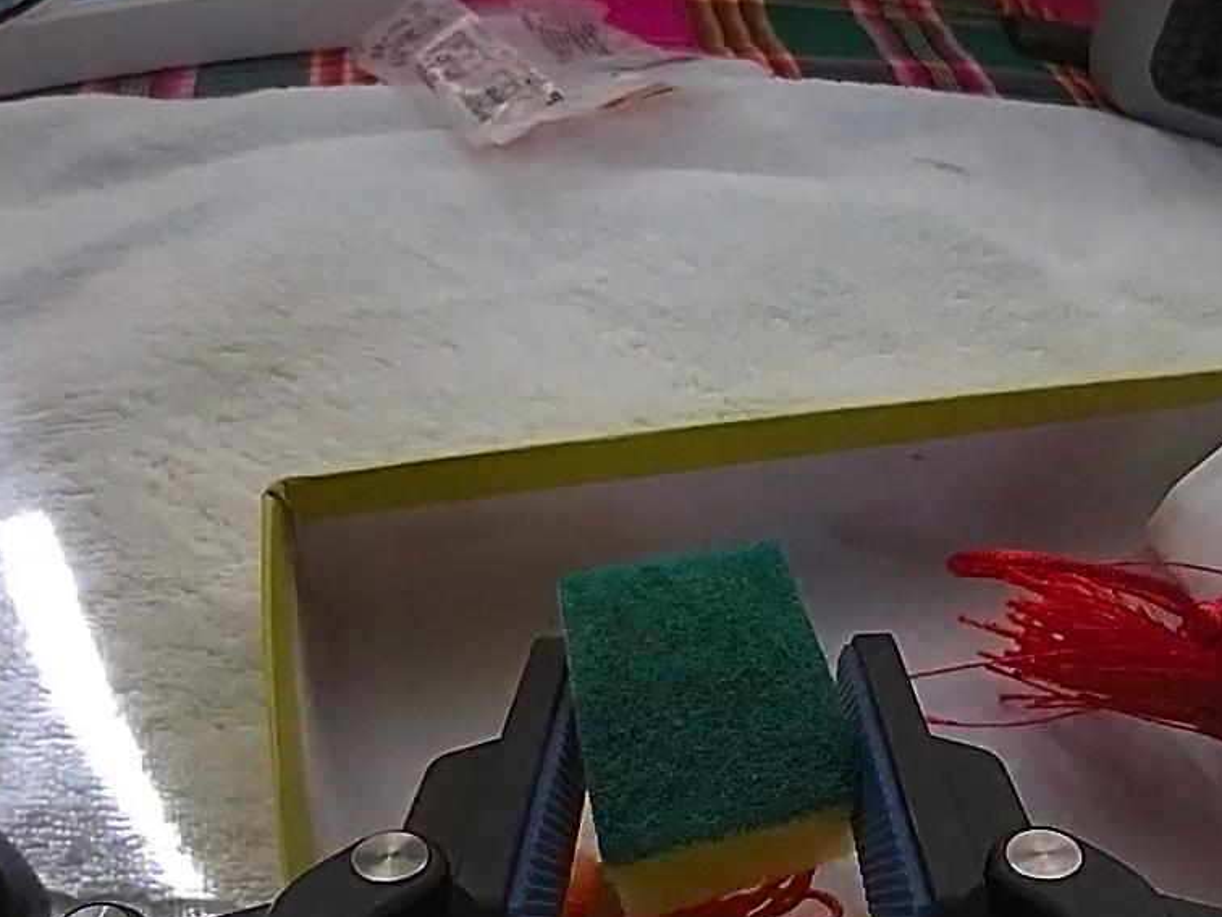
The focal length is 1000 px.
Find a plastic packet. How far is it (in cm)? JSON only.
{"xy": [503, 63], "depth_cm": 23.7}
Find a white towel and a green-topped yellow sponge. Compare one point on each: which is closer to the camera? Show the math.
White towel: pixel (390, 282), depth ≈ 20.2 cm
Green-topped yellow sponge: pixel (705, 702), depth ≈ 10.1 cm
Comparison: 10.1 < 20.2
Answer: green-topped yellow sponge
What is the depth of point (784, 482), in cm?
16.2
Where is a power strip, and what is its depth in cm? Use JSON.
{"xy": [99, 7], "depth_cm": 23.5}
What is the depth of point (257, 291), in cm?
19.1
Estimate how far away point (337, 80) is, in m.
0.264
